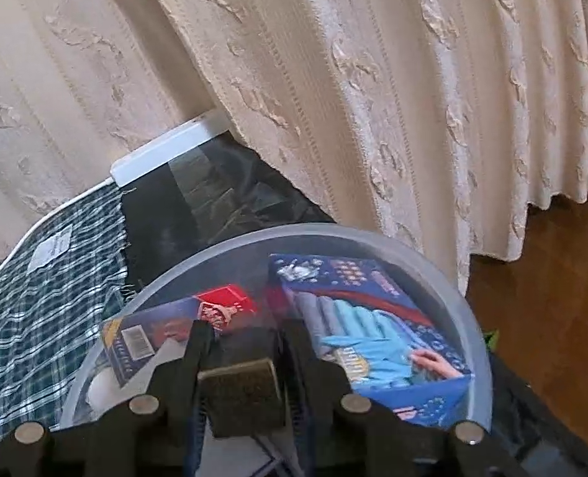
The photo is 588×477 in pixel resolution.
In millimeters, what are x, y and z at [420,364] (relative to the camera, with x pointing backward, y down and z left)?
(-124, 44, -45)

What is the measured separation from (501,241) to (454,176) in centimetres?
38.6

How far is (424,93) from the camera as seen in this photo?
60.0 centimetres

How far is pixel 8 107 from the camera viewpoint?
391 millimetres

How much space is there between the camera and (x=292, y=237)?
237mm

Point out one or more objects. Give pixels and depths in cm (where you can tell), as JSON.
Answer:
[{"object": "dark grey block", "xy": [243, 401], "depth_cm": 9.9}, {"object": "red box", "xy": [218, 304], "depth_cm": 22.0}, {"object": "clear plastic bowl", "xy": [476, 338]}]

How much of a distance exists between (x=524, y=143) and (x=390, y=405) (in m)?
0.831

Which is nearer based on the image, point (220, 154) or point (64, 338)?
point (64, 338)

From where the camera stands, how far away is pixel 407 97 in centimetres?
61.8

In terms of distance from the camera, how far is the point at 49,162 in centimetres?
46.7

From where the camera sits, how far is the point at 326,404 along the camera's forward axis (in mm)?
83

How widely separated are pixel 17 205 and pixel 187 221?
1.102ft

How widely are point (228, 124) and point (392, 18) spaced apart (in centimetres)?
31.8

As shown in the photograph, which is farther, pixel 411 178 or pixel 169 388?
pixel 411 178

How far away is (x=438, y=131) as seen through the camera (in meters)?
0.642

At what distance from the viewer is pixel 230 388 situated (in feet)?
0.321

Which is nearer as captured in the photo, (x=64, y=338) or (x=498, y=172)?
(x=64, y=338)

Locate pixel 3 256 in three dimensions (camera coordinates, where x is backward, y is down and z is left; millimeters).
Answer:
(-499, 32, 478)
